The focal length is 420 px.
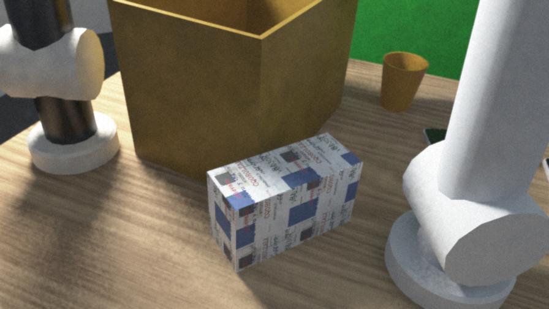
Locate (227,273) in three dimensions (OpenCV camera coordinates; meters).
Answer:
(-0.051, 0.127, 0.448)

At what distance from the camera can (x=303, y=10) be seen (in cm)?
46.9

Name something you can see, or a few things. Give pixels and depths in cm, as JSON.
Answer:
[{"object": "cup", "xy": [401, 80], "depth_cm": 68.8}, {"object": "box", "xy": [281, 198], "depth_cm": 41.9}]

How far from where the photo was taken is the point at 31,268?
0.44m

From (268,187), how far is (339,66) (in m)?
0.31

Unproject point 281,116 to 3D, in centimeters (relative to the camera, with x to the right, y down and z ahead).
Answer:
(0.9, -4.7, 50.9)

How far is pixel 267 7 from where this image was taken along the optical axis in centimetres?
70.8

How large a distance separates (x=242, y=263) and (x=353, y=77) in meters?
0.51

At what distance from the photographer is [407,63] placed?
73.5 centimetres

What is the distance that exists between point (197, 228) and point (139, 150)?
16.6 cm

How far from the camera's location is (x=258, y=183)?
424 mm

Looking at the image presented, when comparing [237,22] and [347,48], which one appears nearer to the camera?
[347,48]

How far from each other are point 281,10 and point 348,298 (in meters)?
0.48

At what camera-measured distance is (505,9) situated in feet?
0.89

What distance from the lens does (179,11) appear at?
1.889 feet

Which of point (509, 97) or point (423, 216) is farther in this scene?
point (423, 216)

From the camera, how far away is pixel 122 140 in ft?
2.06

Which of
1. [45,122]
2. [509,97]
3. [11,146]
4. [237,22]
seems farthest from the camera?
[237,22]
